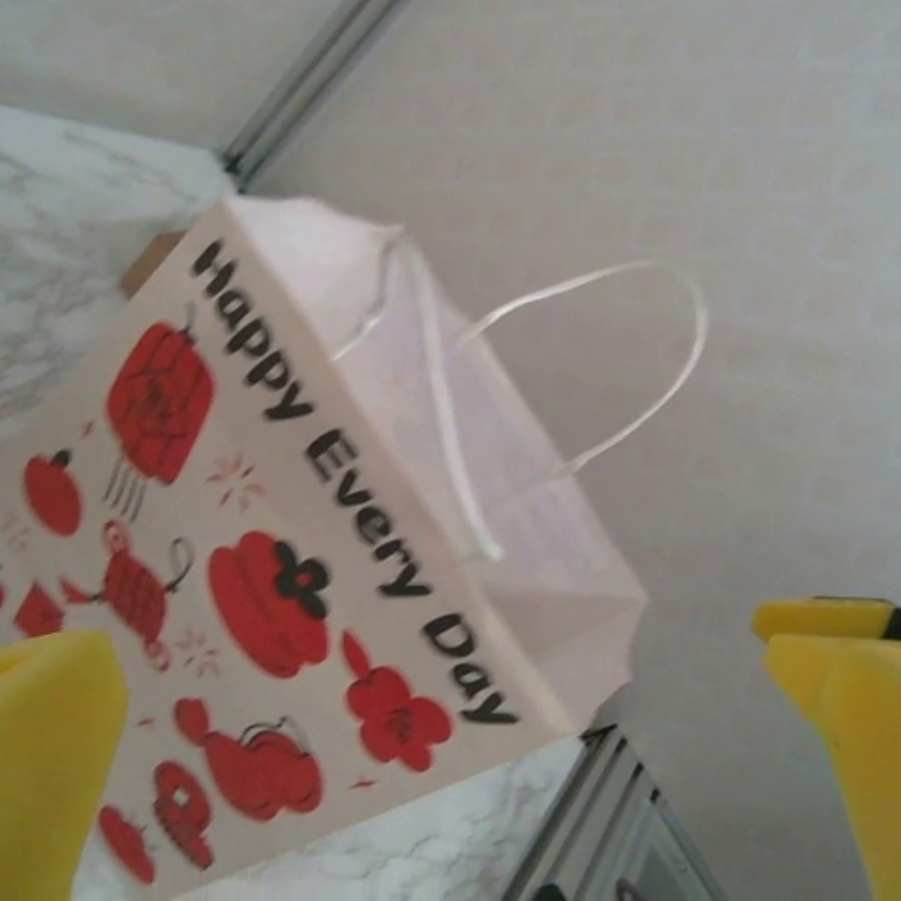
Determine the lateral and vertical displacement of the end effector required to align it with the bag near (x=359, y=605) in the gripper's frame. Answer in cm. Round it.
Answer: 4 centimeters left / 10 centimeters down.
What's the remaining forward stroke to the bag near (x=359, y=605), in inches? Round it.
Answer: 5 inches.
